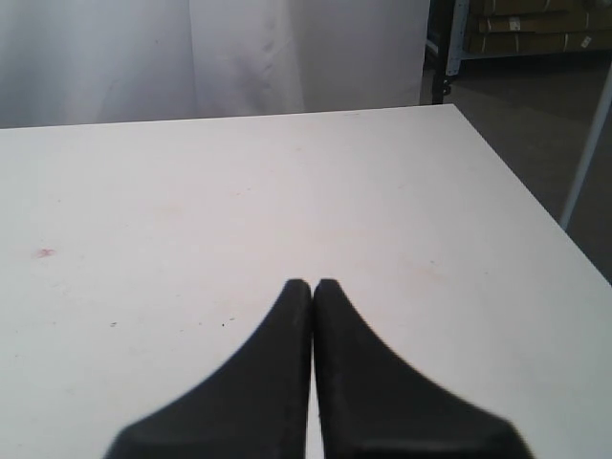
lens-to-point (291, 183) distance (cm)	52.5
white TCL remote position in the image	not in view
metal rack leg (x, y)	(445, 56)
